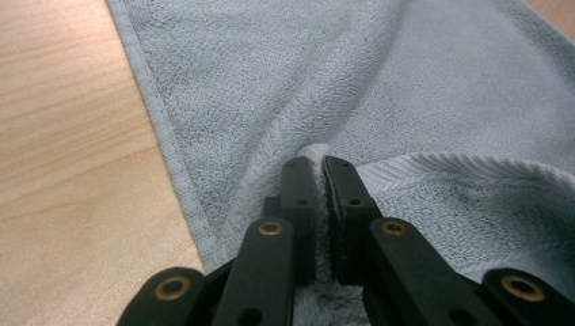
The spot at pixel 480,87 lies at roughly 18.9 cm from the camera.
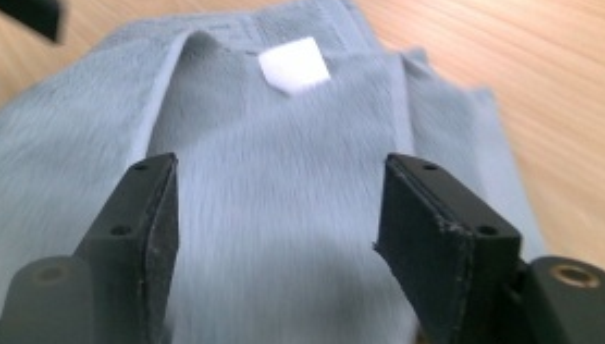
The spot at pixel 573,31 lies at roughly 27.1 cm from the camera.
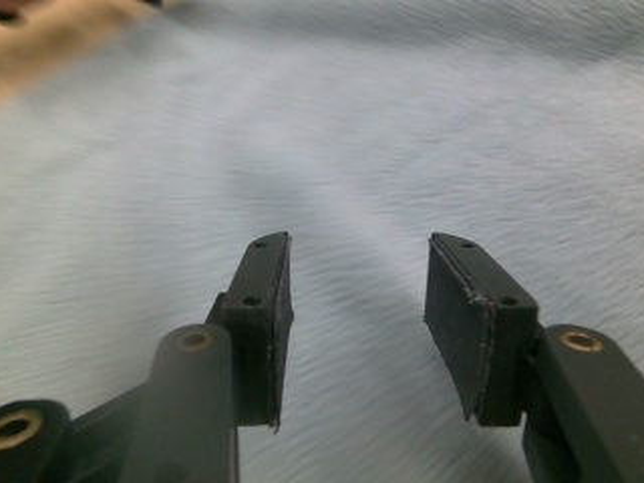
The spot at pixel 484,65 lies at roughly 21.9 cm from the camera.
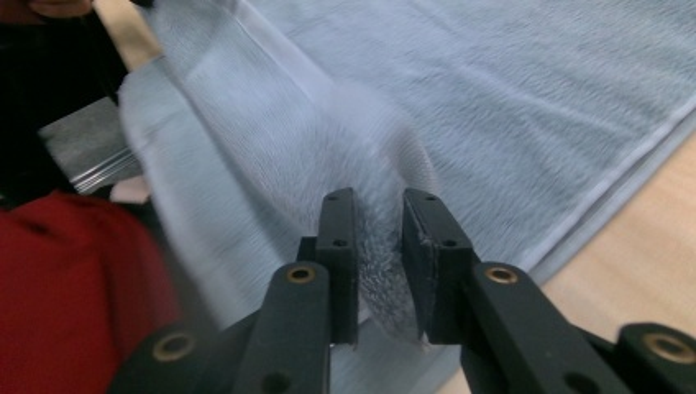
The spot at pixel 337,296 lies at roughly 7.6 cm from the camera.
